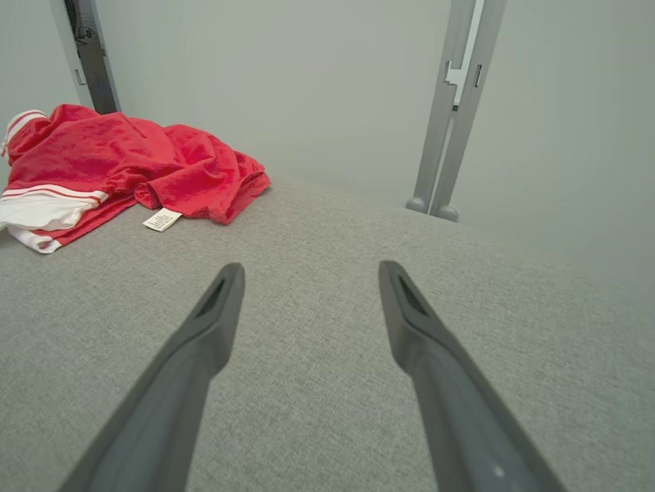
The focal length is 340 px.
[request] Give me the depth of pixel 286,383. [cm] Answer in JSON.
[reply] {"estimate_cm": 20.3}
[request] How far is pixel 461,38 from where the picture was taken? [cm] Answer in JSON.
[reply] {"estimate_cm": 57.9}
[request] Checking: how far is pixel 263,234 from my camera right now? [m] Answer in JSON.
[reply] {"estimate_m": 0.336}
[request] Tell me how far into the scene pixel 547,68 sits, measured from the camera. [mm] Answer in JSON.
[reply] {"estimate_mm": 547}
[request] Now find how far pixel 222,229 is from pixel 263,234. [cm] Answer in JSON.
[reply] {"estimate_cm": 4.5}
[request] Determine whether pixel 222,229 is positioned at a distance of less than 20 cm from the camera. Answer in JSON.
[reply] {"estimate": false}
